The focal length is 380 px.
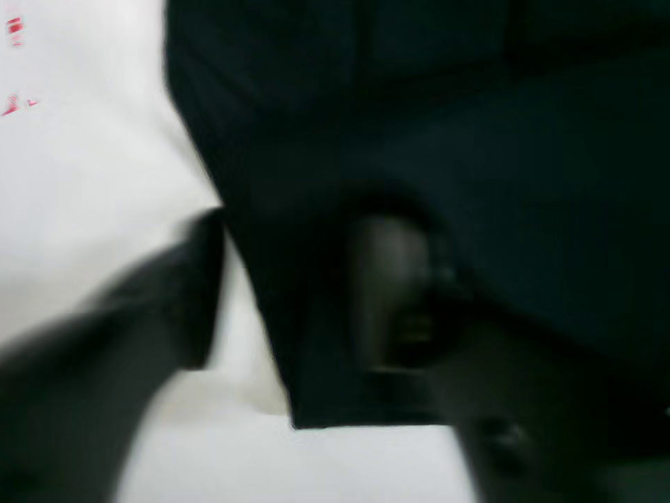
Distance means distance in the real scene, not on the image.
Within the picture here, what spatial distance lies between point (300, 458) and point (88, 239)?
0.505ft

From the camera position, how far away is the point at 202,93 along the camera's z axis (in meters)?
0.151

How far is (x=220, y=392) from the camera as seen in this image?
0.185 m

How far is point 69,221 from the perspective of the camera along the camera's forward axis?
0.188m

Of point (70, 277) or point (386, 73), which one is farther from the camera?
point (70, 277)

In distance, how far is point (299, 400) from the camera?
0.157 meters

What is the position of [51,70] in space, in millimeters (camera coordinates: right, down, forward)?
(-142, -91, 179)

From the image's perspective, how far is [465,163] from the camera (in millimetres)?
139

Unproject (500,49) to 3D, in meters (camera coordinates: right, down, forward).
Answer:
(0.056, -0.068, 0.134)

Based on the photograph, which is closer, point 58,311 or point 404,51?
point 404,51

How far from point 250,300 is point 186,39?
0.116 meters

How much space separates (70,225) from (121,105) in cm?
6.9

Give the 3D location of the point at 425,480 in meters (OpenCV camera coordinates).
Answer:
(0.040, 0.102, 0.171)

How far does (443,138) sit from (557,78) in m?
0.040

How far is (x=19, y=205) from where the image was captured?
0.194 meters

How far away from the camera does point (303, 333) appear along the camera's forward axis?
15.4cm

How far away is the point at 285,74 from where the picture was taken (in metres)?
0.145

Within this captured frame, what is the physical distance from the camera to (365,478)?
176 mm

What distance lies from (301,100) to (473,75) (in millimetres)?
61

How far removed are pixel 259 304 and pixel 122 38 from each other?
0.457 ft
